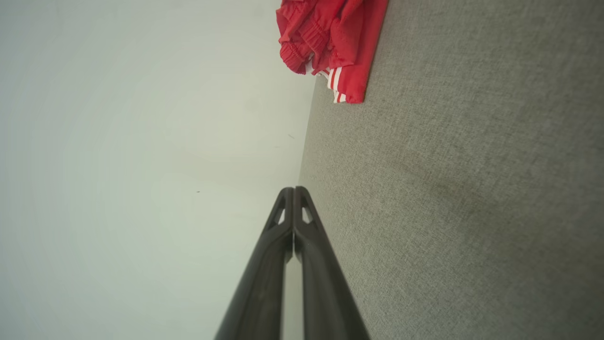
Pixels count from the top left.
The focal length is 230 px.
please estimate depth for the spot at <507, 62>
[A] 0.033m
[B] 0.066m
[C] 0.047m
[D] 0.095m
[D]

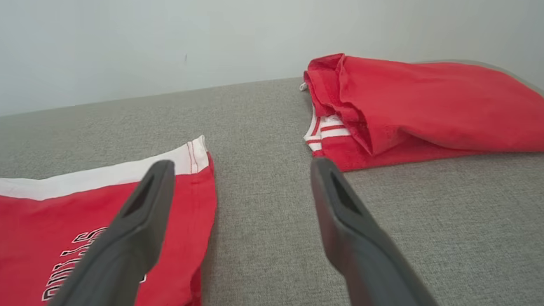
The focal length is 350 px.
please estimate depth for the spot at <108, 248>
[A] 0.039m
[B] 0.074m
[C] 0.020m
[B]

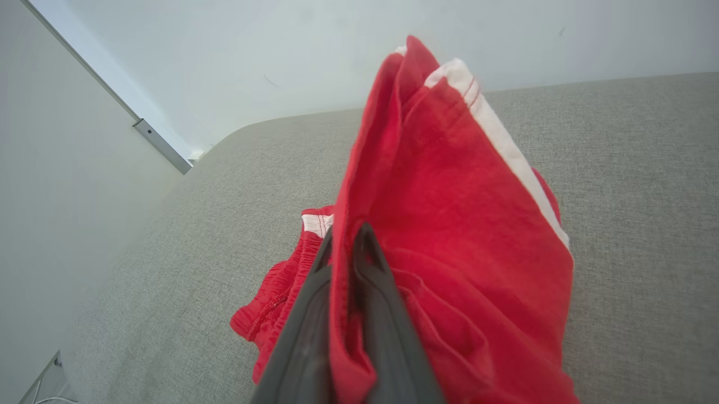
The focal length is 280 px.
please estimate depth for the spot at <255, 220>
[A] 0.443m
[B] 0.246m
[B]

